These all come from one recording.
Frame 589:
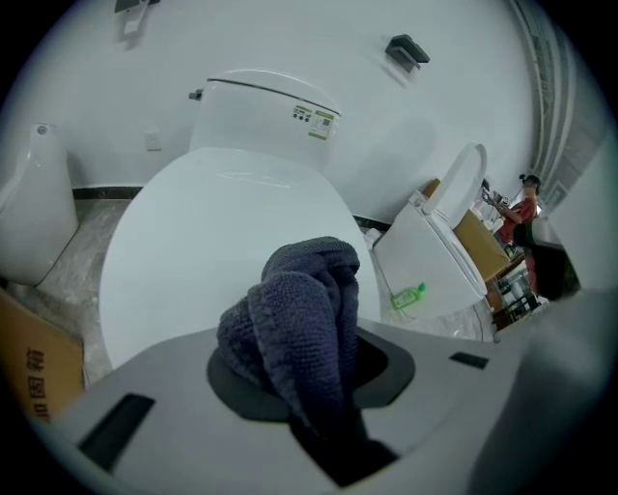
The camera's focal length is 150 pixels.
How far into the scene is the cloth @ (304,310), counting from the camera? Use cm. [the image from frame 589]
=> Roughly 5.5cm.
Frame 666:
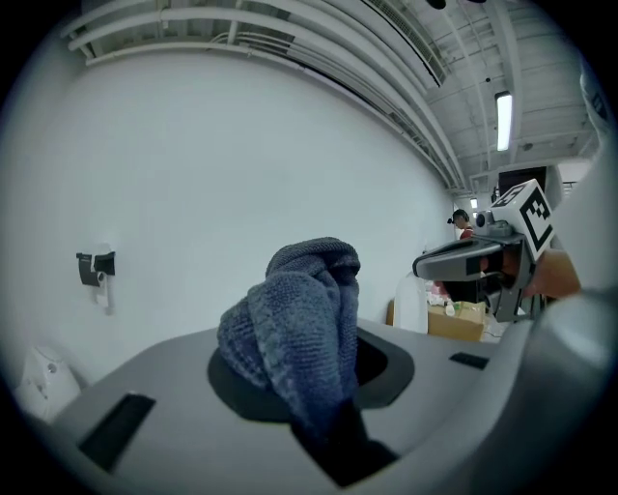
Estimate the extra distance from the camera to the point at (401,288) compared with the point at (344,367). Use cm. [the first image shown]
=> Roughly 68.3cm.
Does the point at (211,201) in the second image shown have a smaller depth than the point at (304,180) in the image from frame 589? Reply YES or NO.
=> NO.
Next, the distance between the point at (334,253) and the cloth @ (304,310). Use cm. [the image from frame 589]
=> Roughly 4.6cm.
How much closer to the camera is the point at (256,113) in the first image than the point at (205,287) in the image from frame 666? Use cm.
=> 28.3cm.
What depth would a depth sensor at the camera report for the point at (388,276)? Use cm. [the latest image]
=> Roughly 119.0cm.
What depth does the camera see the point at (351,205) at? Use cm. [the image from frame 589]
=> Roughly 98.4cm.
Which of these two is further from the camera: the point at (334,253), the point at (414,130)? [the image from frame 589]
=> The point at (414,130).
